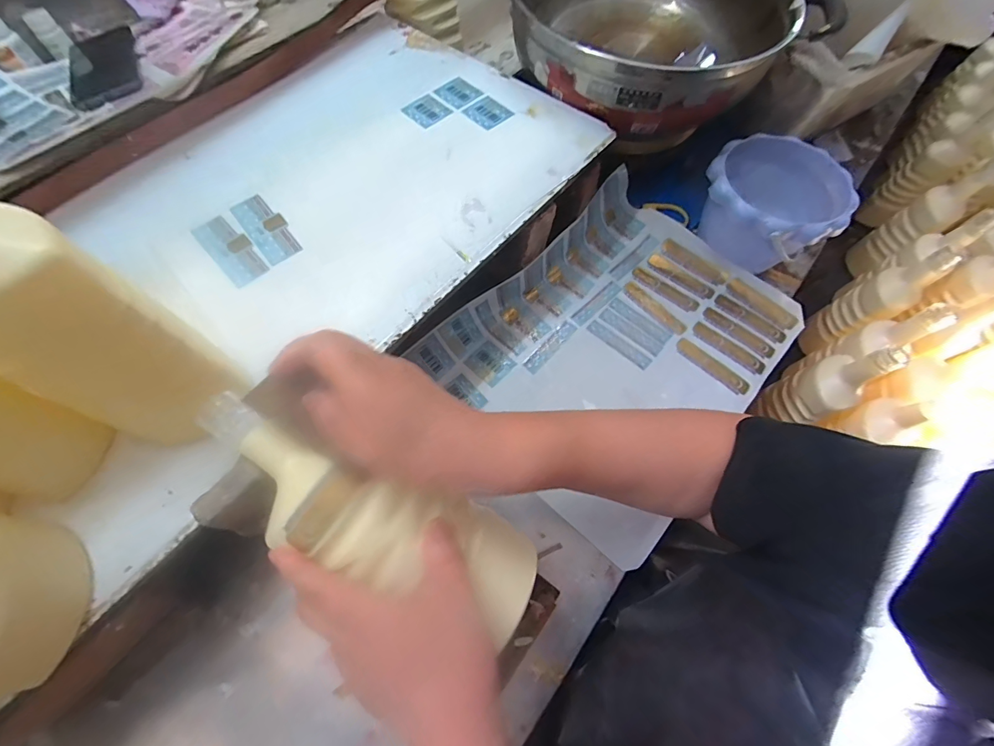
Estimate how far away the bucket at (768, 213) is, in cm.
54.8
